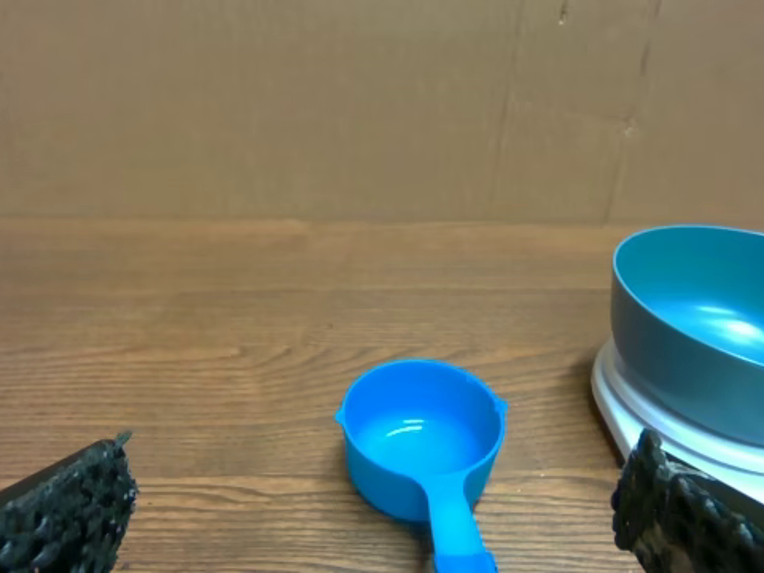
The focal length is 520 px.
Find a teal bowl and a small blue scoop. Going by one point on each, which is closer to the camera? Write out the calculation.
Teal bowl: pixel (753, 315), depth ≈ 35.7 cm
Small blue scoop: pixel (420, 414), depth ≈ 32.0 cm
Comparison: 32.0 < 35.7
Closer: small blue scoop
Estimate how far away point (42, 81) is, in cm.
52.7
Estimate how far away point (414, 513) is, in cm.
25.0
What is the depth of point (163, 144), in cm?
56.4
